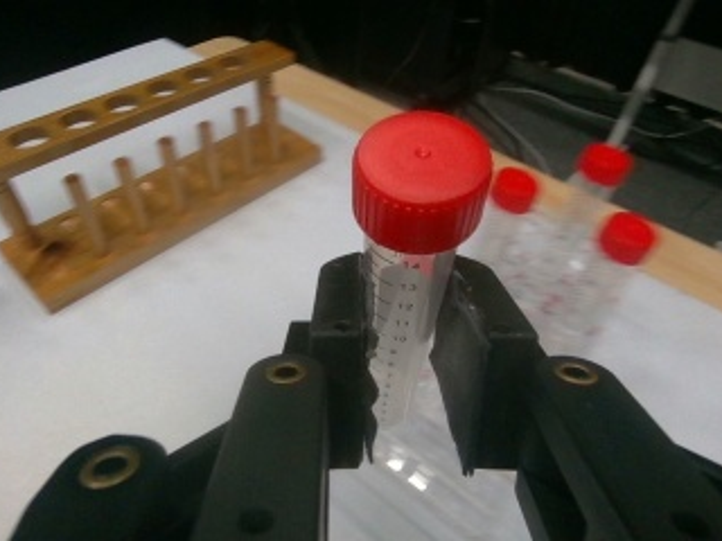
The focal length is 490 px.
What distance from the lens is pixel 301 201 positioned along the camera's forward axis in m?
0.39

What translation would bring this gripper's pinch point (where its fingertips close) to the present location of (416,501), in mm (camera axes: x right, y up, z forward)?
(20, -106, 126)

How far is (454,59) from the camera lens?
1.61 m

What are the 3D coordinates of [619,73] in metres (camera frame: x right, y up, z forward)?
(1.002, 0.767, 1.907)

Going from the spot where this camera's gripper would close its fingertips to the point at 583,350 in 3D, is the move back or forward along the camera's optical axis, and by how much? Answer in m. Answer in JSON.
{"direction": "forward", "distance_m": 0.111}

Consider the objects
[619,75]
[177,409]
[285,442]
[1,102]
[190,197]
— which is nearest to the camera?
[285,442]

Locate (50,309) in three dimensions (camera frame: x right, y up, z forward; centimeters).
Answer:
(-18.9, -2.4, 29.4)

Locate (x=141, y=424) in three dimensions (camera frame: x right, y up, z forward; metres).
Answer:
(-0.116, -0.081, 0.255)

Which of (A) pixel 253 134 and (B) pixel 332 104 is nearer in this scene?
(A) pixel 253 134

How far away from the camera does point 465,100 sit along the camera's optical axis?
180.4 cm

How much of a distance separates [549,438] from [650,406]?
10.63 inches

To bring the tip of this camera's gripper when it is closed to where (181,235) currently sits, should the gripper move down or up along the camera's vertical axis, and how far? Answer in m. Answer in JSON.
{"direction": "up", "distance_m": 0.031}

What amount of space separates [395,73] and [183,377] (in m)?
1.49

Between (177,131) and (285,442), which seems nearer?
(285,442)

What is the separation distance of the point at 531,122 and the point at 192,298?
5.525 feet

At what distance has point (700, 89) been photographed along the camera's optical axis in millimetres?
1394

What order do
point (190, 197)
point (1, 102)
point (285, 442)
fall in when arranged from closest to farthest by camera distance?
point (285, 442), point (190, 197), point (1, 102)

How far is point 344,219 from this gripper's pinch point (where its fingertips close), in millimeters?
272

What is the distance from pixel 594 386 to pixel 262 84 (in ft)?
1.23

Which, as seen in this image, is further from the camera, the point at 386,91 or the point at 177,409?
the point at 386,91

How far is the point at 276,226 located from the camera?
369 mm

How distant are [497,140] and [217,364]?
154.6 cm

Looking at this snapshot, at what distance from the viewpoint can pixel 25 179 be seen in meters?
0.39

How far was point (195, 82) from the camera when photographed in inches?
13.31

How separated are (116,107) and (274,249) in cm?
14.0

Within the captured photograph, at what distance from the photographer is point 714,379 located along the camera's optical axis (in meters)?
0.30

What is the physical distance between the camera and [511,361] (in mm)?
73
